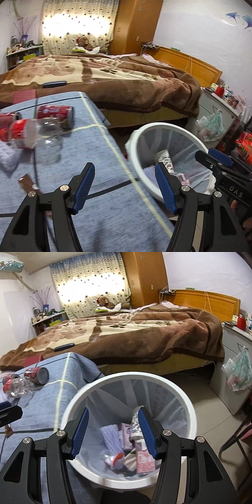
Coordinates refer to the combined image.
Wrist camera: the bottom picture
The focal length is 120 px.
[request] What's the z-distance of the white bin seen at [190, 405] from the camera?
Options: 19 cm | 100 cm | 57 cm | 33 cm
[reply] 19 cm
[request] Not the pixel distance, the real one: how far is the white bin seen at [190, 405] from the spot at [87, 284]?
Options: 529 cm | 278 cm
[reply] 278 cm
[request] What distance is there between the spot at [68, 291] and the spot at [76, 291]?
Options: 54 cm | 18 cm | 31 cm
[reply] 18 cm
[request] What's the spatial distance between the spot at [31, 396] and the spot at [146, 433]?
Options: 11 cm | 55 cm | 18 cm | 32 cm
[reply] 32 cm
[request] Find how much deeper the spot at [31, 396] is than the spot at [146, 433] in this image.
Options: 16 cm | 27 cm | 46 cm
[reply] 16 cm
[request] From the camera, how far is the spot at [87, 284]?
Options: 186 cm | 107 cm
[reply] 186 cm
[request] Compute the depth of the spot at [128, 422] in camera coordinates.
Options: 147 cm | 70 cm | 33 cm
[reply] 33 cm
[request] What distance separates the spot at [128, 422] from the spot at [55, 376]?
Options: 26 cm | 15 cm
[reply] 26 cm
